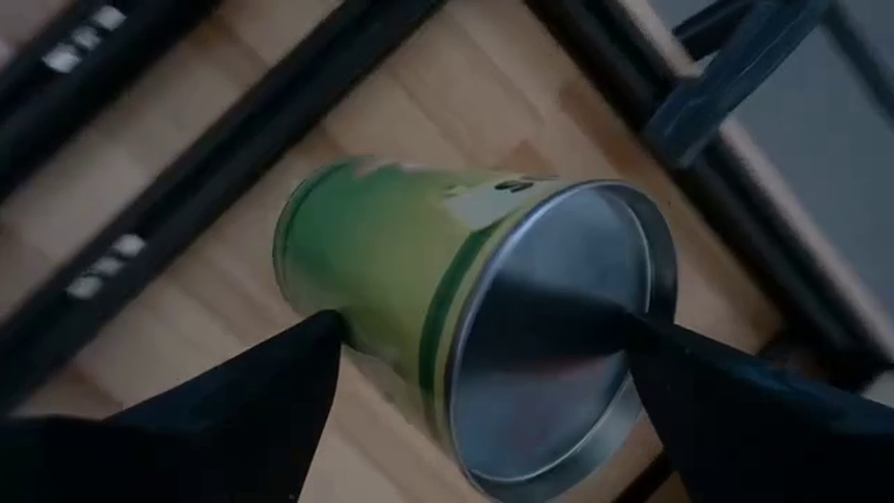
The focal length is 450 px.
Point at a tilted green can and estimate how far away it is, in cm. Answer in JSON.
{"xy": [461, 322], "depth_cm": 7.7}
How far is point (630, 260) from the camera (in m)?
0.102
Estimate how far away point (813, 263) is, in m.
0.194
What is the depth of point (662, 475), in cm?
20.6
